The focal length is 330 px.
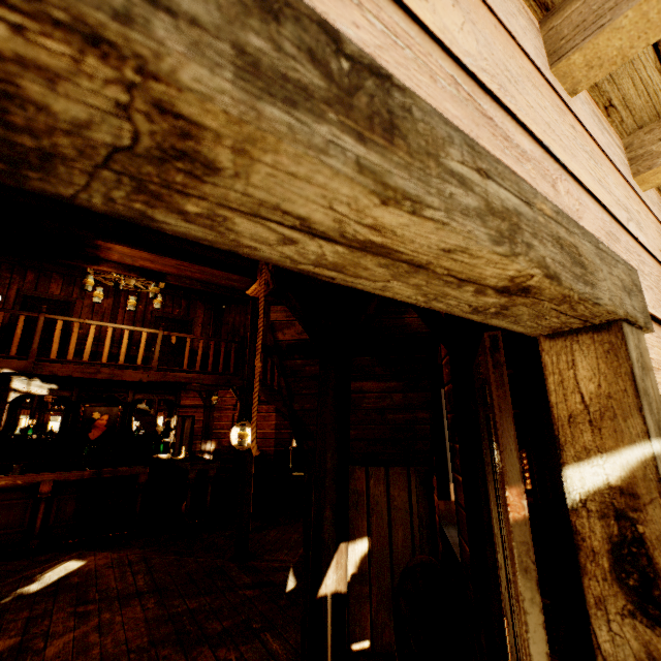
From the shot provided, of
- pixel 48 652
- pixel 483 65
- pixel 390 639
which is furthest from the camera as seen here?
pixel 48 652

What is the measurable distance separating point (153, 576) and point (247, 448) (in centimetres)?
191

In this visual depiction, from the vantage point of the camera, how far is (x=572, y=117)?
88 centimetres

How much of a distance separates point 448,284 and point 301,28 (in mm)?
316

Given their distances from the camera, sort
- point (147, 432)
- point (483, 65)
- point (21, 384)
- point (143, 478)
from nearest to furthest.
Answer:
point (483, 65)
point (143, 478)
point (21, 384)
point (147, 432)

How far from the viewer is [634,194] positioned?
3.84 ft

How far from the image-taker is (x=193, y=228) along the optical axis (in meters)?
0.32

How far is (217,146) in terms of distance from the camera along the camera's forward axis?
0.22 metres

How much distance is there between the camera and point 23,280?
8688mm

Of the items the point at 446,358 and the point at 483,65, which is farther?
the point at 446,358

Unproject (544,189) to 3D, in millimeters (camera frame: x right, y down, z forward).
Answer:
(395, -260, 608)

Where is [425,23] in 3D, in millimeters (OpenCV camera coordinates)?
(134, -436, 469)

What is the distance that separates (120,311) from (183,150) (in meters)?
11.4

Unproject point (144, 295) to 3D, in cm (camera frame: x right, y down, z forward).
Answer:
(-580, -108, 1028)

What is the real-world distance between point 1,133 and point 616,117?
1690 mm

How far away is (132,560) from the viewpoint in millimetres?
4879

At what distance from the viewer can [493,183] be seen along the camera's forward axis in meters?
0.40

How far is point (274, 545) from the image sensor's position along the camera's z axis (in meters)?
5.43

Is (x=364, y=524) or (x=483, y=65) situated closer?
(x=483, y=65)

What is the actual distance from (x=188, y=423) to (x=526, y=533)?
10915 millimetres

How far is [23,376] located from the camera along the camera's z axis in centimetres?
685

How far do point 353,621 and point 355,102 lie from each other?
361 centimetres

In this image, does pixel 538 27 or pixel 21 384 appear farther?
pixel 21 384
